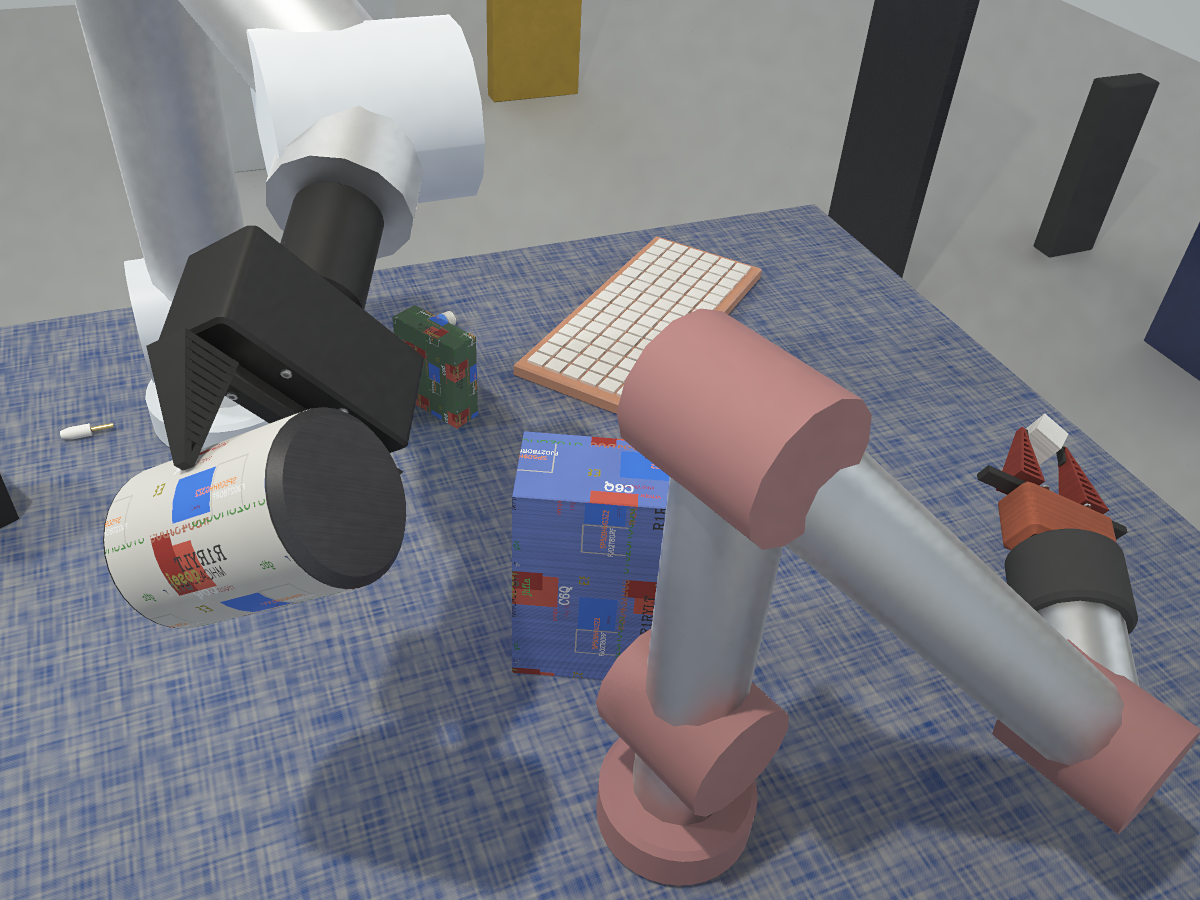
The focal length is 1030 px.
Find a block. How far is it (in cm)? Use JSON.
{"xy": [1046, 437], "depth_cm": 70.7}
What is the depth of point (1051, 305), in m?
2.98
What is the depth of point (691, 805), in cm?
53.5
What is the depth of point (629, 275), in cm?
109.4
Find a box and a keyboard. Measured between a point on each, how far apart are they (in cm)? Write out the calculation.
Box: at (442, 365), depth: about 87.5 cm
Keyboard: at (632, 319), depth: about 102.9 cm
Difference across the image: about 17.6 cm
Depth difference = 102.9 - 87.5 = 15.4 cm
Distance = sqrt(difference across the image^2 + depth difference^2) = sqrt(17.6^2 + 15.4^2) = 23.4 cm
